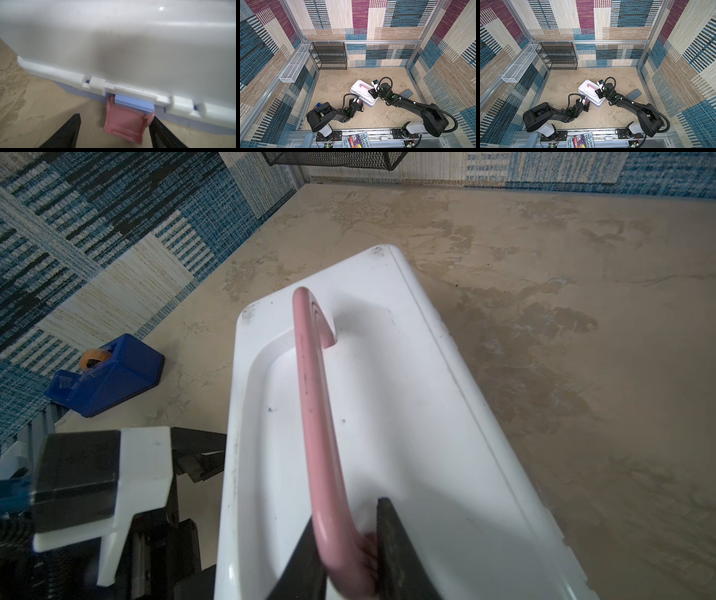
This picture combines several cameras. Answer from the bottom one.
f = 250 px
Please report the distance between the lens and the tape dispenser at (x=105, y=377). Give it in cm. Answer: About 37.5 cm.
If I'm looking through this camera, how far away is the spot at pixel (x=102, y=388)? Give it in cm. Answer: 38.7 cm or so.
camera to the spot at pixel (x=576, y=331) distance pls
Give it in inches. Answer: The spot at pixel (x=576, y=331) sits about 9.4 in away.
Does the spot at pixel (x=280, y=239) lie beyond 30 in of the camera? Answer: no
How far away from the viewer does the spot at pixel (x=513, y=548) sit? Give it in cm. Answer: That's 8.0 cm.
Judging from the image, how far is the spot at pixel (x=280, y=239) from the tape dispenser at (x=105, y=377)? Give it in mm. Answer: 376 mm
